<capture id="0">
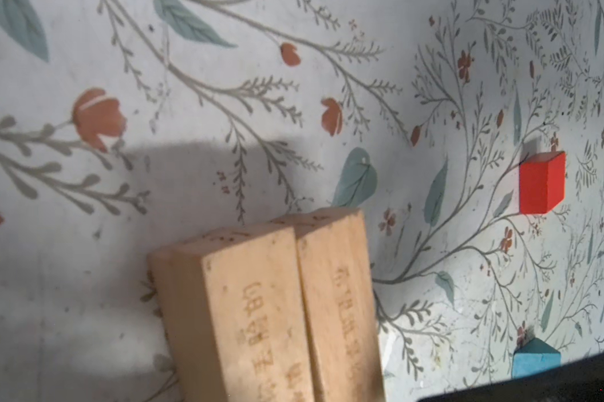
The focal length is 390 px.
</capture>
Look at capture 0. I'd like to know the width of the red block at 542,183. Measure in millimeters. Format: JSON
{"value_mm": 29}

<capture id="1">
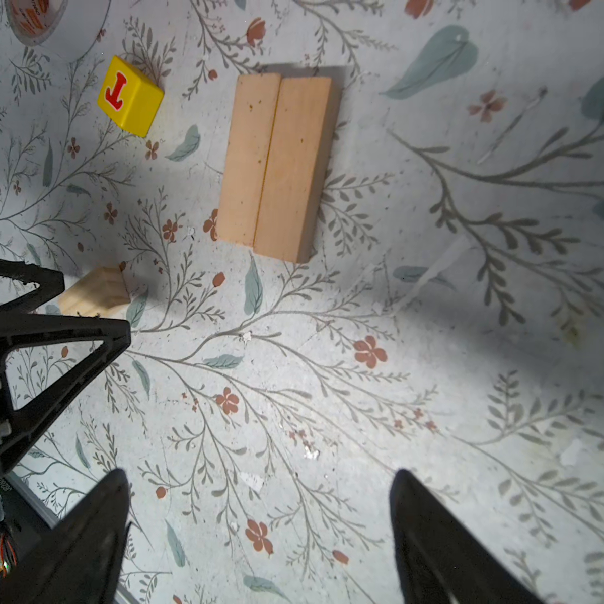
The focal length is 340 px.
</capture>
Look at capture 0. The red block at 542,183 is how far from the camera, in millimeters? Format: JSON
{"value_mm": 230}

